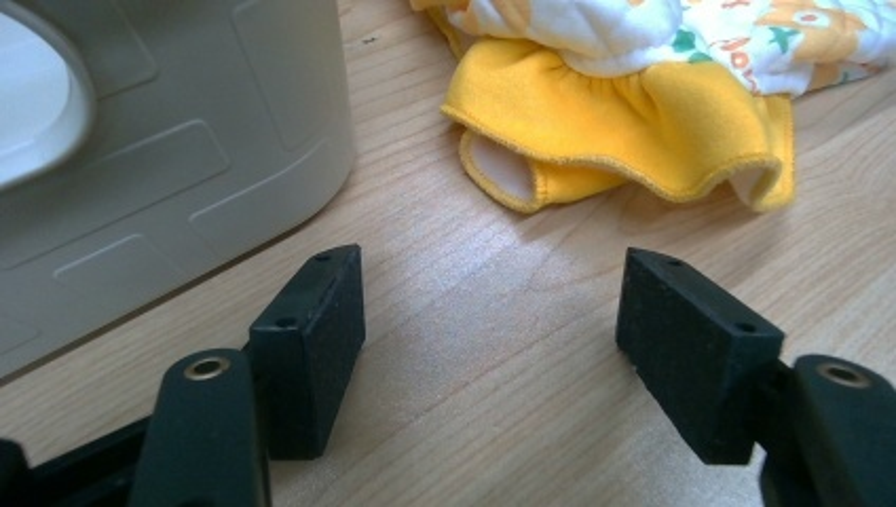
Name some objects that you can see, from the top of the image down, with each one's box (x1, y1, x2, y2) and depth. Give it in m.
- gray plastic container: [0, 0, 355, 376], 0.082 m
- yellow floral cloth: [412, 0, 896, 211], 0.120 m

